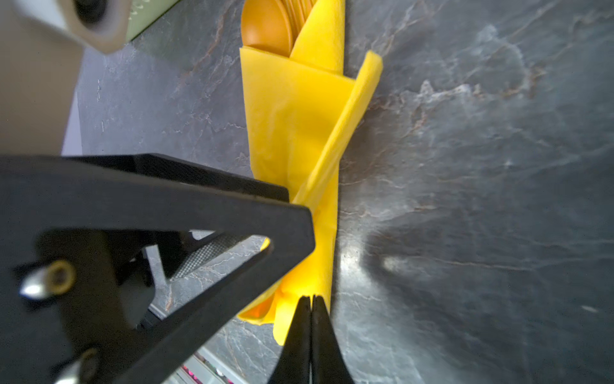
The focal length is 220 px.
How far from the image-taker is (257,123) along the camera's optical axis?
128 mm

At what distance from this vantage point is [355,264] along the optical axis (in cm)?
11.8

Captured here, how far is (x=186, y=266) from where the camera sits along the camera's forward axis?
120 mm

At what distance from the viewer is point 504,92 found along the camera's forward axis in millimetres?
79

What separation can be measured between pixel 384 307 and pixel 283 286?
59 mm

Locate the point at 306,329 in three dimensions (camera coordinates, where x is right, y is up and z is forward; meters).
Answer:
(-0.001, -0.046, 0.072)

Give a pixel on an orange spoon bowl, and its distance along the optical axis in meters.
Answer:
(264,26), 0.122 meters

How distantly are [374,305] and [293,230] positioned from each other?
0.231 feet

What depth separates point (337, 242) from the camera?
123 millimetres

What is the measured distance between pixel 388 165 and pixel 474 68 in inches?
1.87

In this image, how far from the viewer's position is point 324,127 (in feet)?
0.369

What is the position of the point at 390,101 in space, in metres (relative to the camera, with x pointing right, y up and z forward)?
(0.038, 0.037, 0.102)

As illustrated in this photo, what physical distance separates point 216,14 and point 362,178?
0.169 metres

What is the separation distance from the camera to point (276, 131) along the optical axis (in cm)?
12.3

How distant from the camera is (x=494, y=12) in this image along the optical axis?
8.0 centimetres

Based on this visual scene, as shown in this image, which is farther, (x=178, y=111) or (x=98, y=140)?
(x=98, y=140)

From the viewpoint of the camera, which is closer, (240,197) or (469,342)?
(240,197)

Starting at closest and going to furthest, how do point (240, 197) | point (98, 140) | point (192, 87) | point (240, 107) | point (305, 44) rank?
point (240, 197) → point (305, 44) → point (240, 107) → point (192, 87) → point (98, 140)
